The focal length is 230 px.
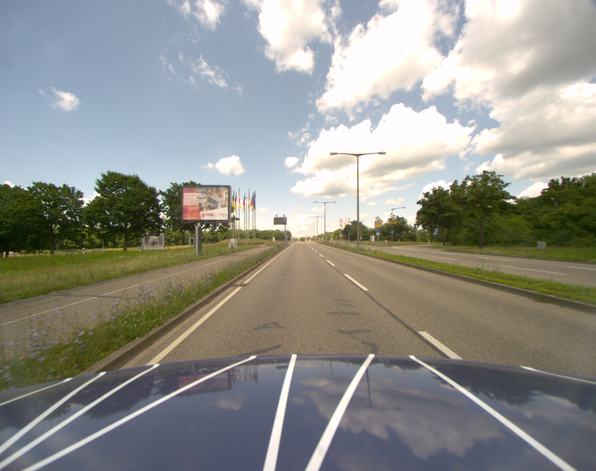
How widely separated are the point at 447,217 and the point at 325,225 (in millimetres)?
25878

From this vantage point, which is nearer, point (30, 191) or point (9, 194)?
point (9, 194)

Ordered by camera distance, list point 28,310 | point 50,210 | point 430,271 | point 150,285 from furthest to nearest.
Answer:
point 50,210, point 430,271, point 150,285, point 28,310

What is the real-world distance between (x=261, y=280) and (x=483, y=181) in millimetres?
29474

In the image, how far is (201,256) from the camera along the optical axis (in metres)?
16.0

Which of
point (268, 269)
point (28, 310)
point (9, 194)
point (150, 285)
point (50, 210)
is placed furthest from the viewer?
point (9, 194)

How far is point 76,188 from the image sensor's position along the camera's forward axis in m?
39.0

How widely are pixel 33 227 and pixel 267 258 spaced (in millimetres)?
43056

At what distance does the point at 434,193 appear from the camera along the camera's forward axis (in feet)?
153

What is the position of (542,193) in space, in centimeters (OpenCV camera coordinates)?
(4397, -757, 4210)

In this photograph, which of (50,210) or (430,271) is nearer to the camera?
(430,271)

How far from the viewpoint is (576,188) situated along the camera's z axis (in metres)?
37.2

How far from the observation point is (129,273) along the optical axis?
9108 mm

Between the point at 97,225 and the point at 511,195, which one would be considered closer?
the point at 511,195

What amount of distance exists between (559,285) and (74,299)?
46.8 feet

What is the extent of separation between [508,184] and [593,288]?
74.0 ft

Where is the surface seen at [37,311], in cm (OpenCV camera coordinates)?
(-571, 167, 488)

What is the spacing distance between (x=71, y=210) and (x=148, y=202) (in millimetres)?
12924

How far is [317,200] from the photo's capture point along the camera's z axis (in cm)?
5832

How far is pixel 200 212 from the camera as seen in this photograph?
56.7 ft

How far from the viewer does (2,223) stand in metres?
32.7

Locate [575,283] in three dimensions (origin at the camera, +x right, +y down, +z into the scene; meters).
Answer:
(9.40, 1.63, 7.88)

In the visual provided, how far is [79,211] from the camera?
121 ft
